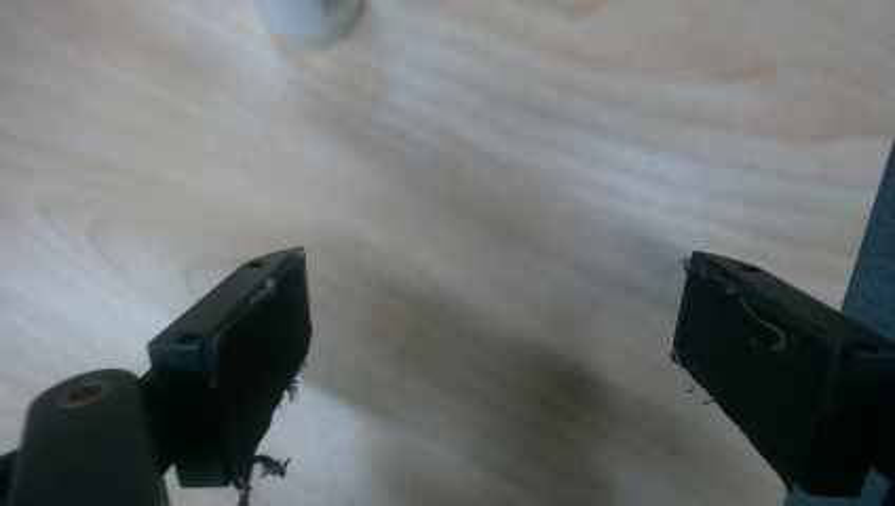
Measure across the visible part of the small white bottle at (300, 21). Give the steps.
Physical span ≈ 2.3 cm
Edge pixels: (269, 21), (351, 21)
Apparent span = 351 - 269 = 82 px
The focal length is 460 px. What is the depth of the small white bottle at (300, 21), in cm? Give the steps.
Distance = focal length * physical span / apparent span = 460 * 2.3 / 82 = 12.9 cm
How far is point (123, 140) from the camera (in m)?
0.128
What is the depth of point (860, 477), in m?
0.063
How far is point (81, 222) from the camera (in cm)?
12.5
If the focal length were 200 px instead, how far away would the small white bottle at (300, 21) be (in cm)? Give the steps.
Distance = focal length * physical span / apparent span = 200 * 2.3 / 82 = 5.6 cm
